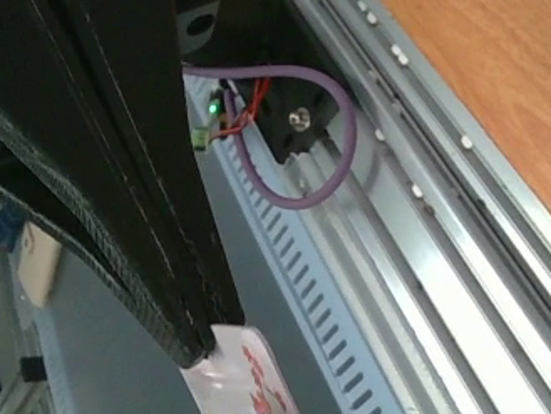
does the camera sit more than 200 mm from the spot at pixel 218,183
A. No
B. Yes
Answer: B
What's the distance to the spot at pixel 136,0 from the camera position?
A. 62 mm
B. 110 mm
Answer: B
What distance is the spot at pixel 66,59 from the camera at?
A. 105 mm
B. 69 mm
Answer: A
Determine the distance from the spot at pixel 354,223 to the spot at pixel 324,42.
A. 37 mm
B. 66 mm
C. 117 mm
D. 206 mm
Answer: C
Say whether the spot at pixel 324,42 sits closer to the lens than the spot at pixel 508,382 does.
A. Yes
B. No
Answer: B
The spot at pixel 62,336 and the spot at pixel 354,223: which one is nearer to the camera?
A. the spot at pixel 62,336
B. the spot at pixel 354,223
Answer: B
